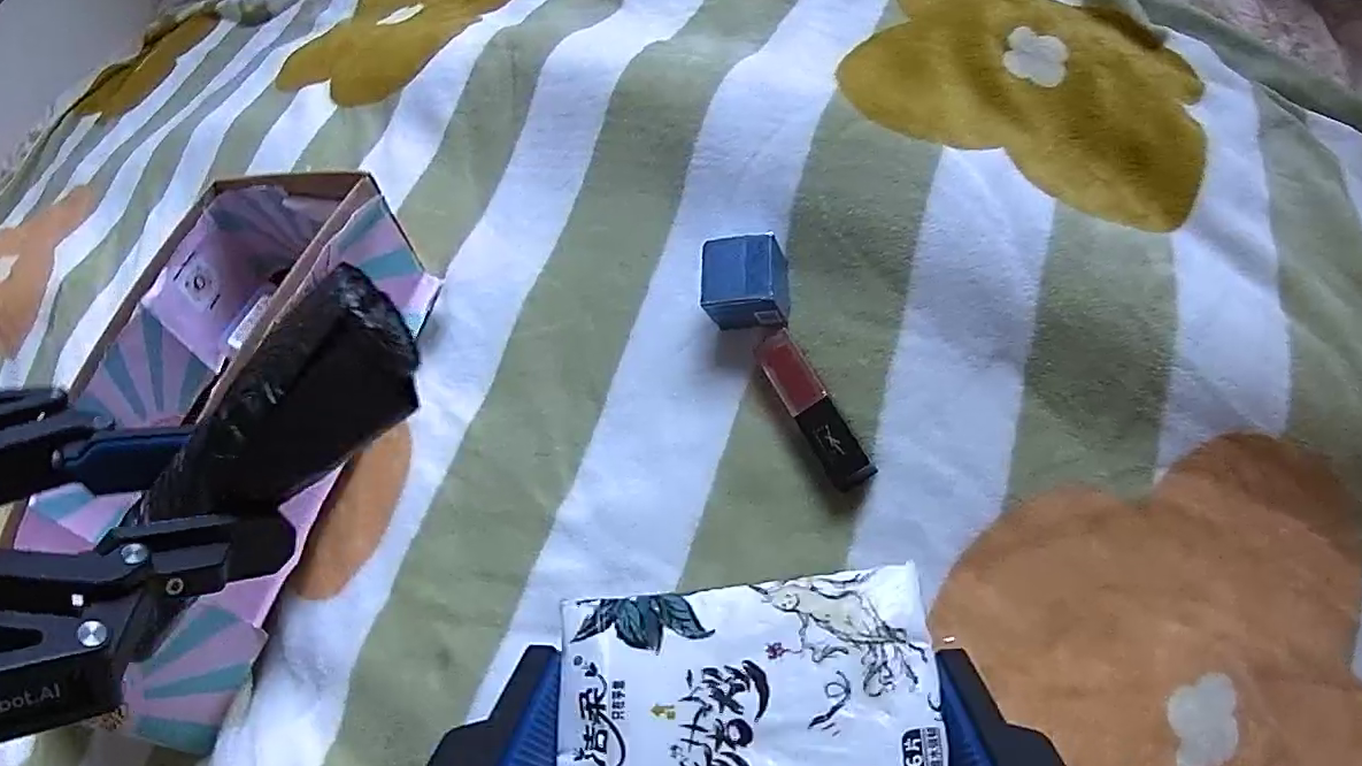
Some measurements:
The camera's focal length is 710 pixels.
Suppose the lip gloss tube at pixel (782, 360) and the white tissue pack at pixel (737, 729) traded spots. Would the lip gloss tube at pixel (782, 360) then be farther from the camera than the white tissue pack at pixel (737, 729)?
no
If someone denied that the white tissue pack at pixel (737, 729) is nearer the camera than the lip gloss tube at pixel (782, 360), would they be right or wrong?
wrong
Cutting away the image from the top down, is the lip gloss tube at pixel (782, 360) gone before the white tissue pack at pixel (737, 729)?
yes
